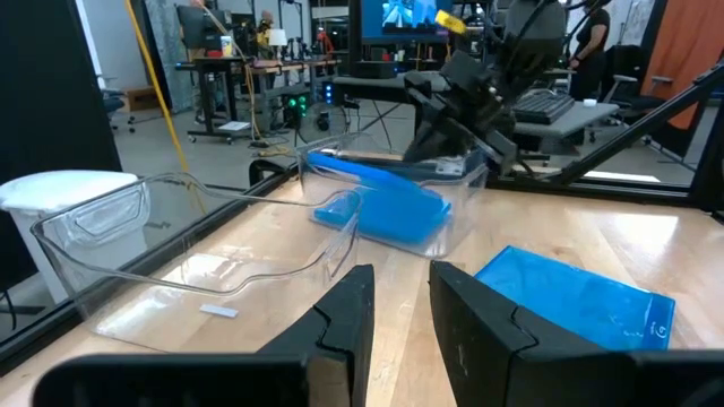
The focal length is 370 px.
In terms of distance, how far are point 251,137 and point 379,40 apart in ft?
11.941

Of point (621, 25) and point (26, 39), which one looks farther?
point (621, 25)

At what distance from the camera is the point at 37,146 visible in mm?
1754

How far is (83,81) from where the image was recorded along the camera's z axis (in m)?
1.999

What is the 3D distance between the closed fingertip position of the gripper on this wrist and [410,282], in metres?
0.317

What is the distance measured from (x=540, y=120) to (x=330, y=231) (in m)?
0.672

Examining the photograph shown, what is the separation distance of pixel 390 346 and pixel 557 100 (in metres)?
1.018

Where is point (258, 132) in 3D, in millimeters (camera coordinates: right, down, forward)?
(-1315, -922, 4521)

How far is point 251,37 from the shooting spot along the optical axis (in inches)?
165.22

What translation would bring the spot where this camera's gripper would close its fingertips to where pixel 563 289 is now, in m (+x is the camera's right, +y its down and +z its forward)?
(0.199, 0.068, 0.272)

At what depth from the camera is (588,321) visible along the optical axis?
33.8 centimetres

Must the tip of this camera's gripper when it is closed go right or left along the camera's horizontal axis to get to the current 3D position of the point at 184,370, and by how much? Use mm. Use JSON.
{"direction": "left", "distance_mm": 27}

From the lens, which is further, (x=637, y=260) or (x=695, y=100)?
(x=695, y=100)

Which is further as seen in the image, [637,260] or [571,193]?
[571,193]

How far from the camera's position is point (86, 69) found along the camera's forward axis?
2017 mm

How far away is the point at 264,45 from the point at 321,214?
445.0 cm

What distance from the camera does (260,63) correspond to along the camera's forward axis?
4.261m

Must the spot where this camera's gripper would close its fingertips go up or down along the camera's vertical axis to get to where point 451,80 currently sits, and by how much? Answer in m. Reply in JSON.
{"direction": "up", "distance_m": 0.162}

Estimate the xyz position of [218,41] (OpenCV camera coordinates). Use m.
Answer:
(-1.596, -1.817, 3.973)

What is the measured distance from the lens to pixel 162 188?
444 mm

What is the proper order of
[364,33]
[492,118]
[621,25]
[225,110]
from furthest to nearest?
[225,110], [621,25], [364,33], [492,118]

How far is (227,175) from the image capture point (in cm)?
331.7

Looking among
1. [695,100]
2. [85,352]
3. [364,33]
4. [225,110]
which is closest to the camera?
[85,352]

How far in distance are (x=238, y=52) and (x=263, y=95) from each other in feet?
1.983

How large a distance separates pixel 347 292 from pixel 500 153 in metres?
0.372

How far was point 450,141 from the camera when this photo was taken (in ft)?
1.484

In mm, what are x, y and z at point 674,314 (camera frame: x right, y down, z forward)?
(308, 107, 360)
